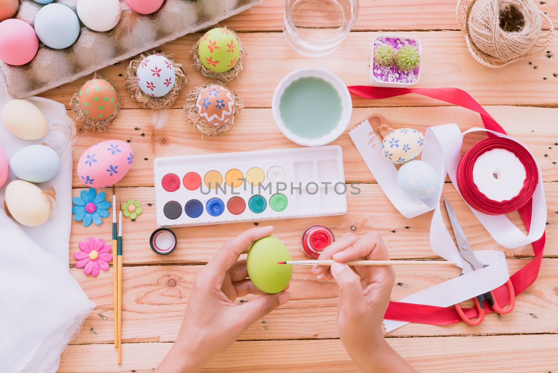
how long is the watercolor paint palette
21.7 cm.

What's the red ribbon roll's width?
9.3 cm.

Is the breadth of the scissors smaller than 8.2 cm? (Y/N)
Y.

